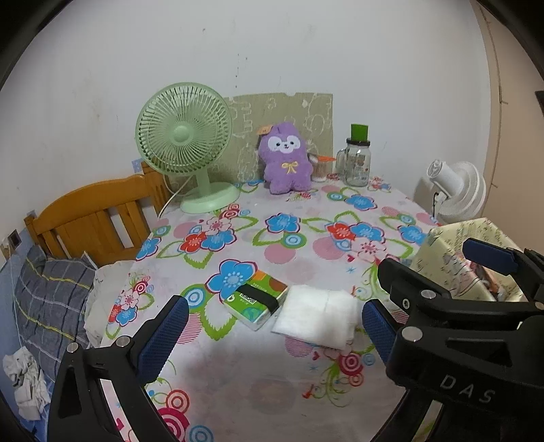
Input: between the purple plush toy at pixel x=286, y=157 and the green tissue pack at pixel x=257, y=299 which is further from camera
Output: The purple plush toy.
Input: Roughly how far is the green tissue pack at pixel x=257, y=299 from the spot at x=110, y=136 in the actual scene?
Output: 28.1 inches.
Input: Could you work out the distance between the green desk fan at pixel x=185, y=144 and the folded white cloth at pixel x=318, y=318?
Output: 15.5 inches.
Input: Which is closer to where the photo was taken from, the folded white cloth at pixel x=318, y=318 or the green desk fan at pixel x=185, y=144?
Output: The folded white cloth.
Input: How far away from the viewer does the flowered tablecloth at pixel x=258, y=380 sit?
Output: 7.4 inches.
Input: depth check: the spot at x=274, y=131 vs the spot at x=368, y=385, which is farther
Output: The spot at x=274, y=131.
